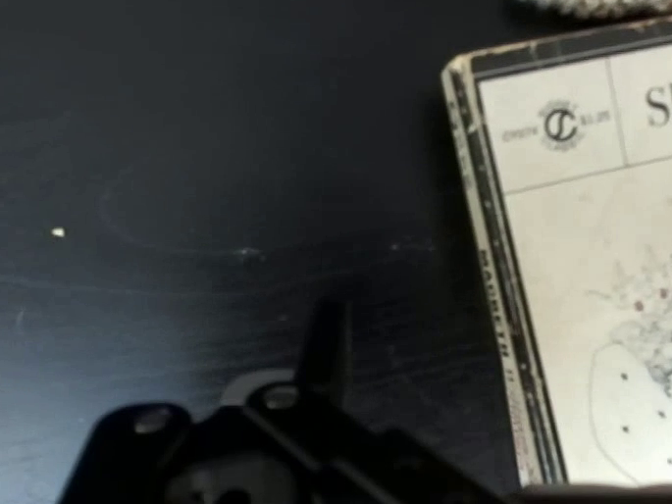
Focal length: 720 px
Can you tell how far the spot at pixel (39, 121) is from the camera? The spot at pixel (39, 121) lies at roughly 16.8 cm from the camera.
Need depth of the spot at pixel (485, 171) from the camera. The camera is separated from the spot at pixel (485, 171) by 15.3 cm.
How far off is the spot at pixel (168, 13) from whoever took this picture? Along the camera's viewing axis, the spot at pixel (168, 13) is 17.1 cm out.
In three-dimensional space, how far apart are the spot at pixel (580, 270) and the spot at pixel (168, 13)? The vector from the spot at pixel (580, 270) to the spot at pixel (168, 13) has a length of 11.1 cm.
Work out how far the spot at pixel (74, 17) is from the camera's viewpoint. The distance between the lens and the spot at pixel (74, 17) is 16.9 cm.
Give me the depth of the spot at pixel (580, 270). By my estimate, the spot at pixel (580, 270) is 15.4 cm from the camera.
